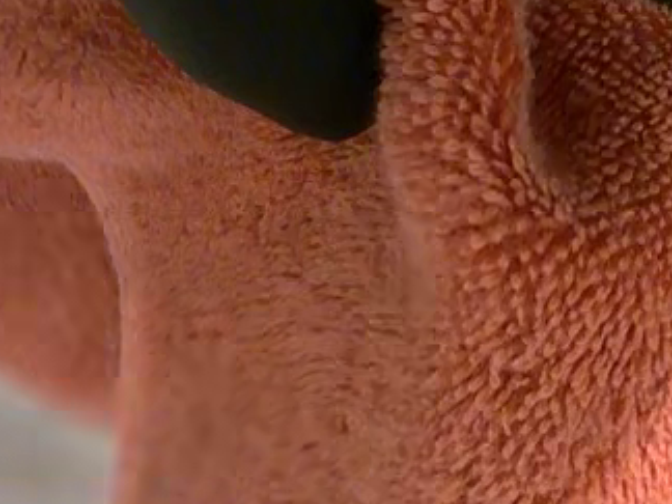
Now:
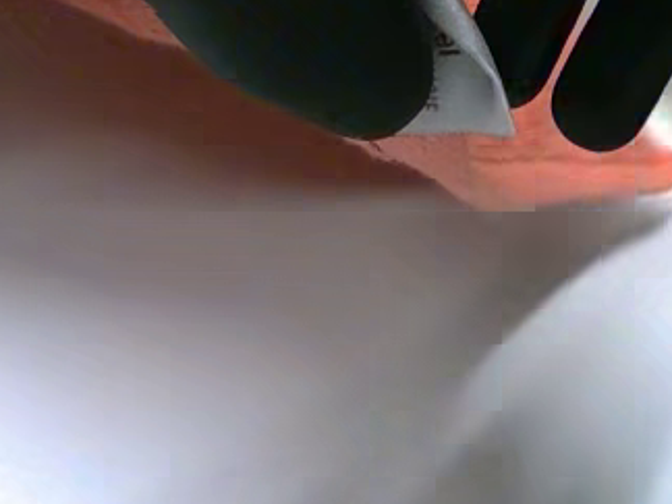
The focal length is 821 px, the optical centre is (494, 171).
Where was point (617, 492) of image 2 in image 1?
out of view
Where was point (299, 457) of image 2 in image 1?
out of view
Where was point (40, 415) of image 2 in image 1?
out of view
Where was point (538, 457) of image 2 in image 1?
out of view
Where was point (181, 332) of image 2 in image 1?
out of view
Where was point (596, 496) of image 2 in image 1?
out of view
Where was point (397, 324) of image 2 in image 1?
out of view
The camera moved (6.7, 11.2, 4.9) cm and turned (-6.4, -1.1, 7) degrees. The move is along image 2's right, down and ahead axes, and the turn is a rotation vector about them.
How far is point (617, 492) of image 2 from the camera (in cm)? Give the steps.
Match in image 1: out of view, so can't triangulate
Depth by eye ≈ 23.4 cm
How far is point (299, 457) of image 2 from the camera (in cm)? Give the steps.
Match in image 1: out of view, so can't triangulate
Depth by eye ≈ 19.2 cm
